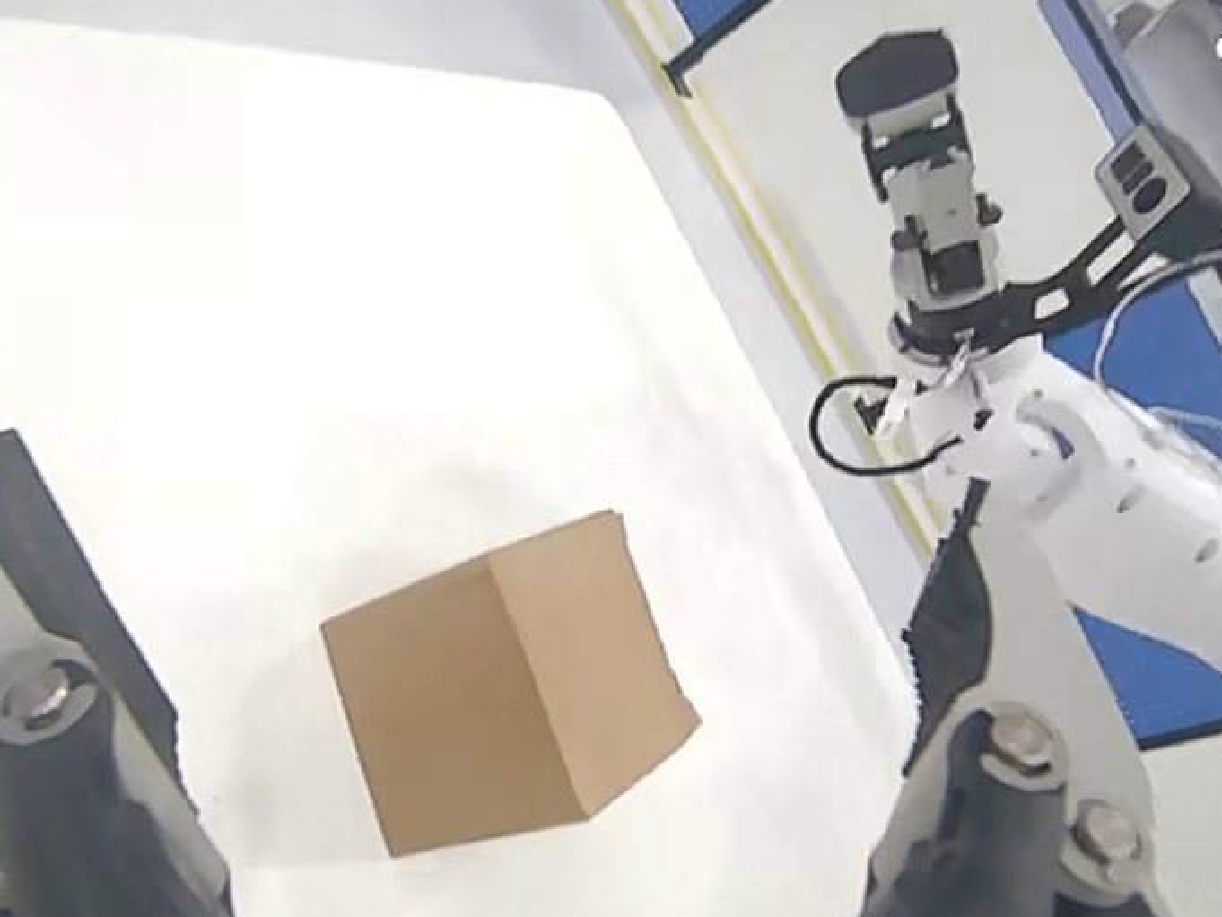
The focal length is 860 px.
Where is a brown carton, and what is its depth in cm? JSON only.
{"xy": [512, 688], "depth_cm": 24.5}
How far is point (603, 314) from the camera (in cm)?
54.7
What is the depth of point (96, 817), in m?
0.070
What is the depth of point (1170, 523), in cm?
41.9
